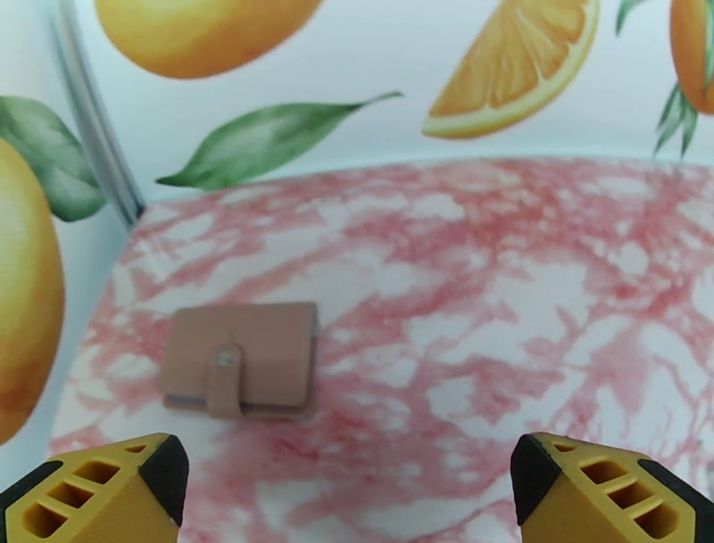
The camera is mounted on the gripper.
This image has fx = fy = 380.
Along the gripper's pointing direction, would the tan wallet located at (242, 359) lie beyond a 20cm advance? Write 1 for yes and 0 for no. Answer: 0
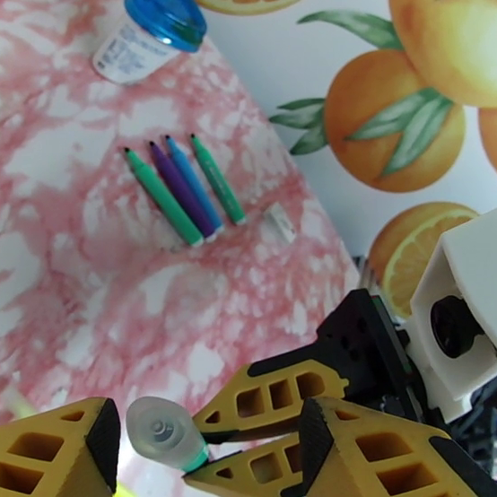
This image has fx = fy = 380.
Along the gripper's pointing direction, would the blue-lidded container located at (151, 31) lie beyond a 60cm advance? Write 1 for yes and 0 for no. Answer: 0
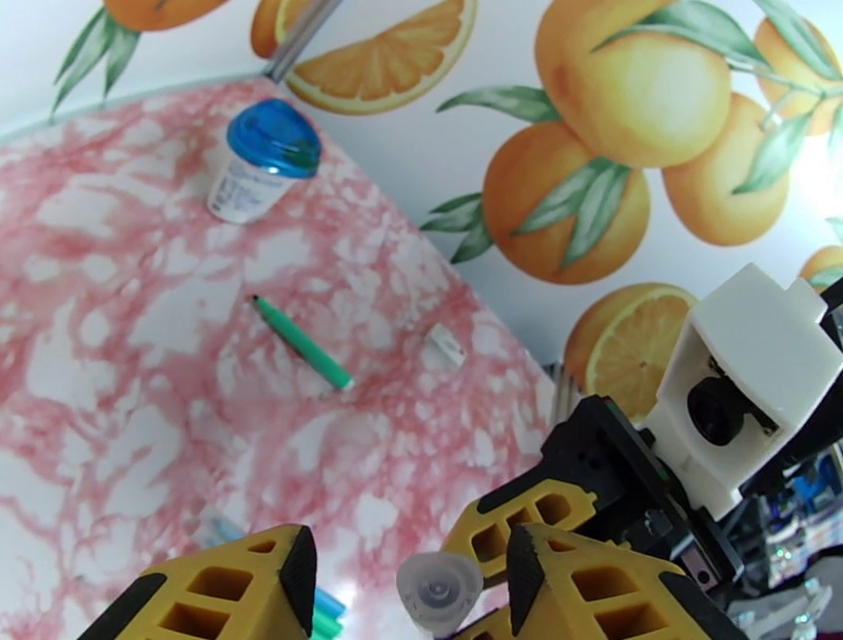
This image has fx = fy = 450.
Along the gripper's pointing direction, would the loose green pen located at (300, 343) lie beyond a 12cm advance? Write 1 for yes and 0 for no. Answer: 1
